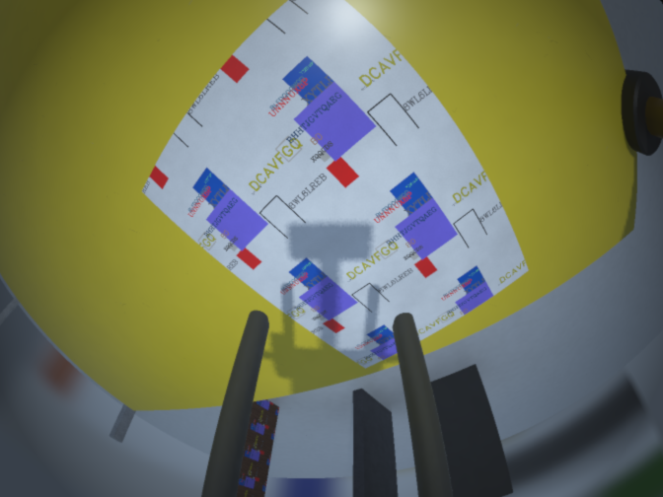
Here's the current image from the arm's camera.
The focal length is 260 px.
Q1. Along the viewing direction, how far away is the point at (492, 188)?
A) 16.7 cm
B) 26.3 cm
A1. A

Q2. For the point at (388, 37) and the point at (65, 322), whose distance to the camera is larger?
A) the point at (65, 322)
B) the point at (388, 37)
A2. A

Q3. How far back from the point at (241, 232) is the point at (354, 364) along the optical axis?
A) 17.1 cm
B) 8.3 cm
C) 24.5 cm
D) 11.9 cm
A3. B

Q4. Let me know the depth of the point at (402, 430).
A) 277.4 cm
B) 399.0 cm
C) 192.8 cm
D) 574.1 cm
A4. C

